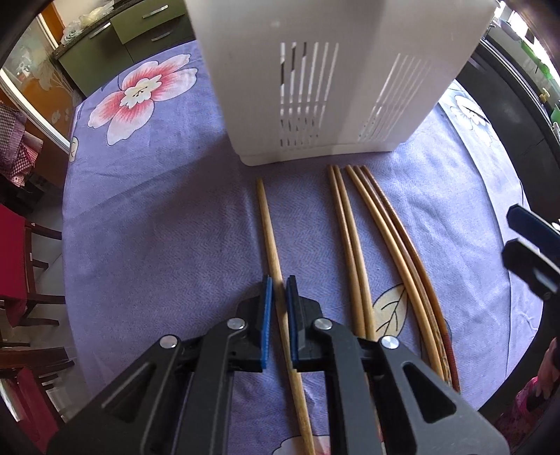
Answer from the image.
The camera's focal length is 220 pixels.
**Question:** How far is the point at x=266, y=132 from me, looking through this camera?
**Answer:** 114mm.

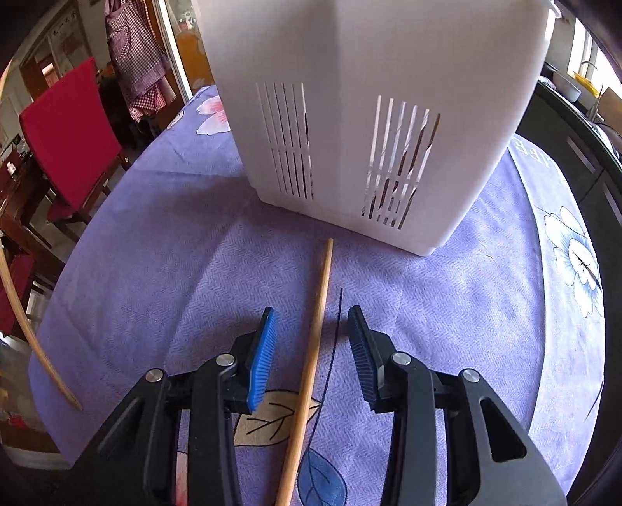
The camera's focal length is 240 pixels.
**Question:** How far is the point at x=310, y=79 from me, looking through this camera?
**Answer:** 74mm.

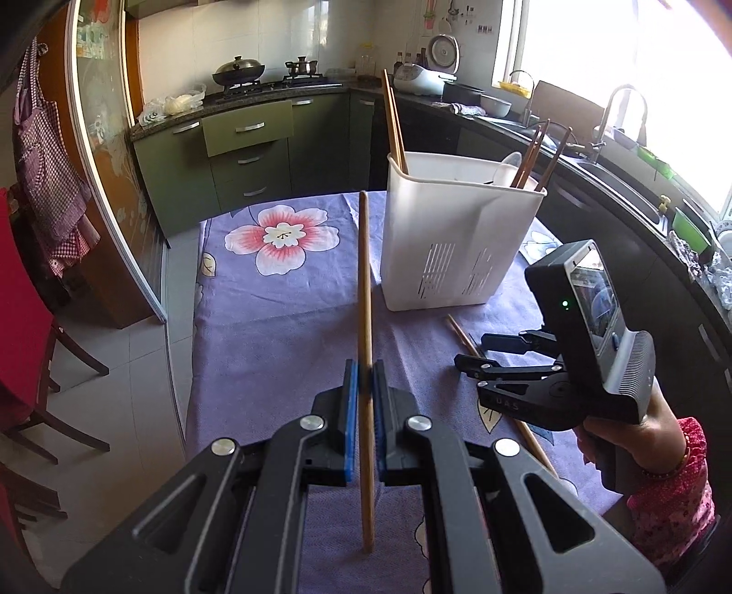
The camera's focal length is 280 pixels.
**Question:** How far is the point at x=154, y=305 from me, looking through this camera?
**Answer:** 1027mm.

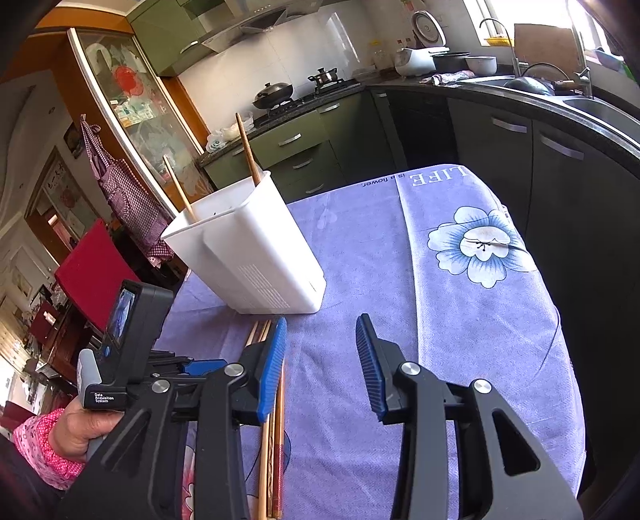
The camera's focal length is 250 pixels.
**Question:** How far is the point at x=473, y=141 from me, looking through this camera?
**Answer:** 646mm.

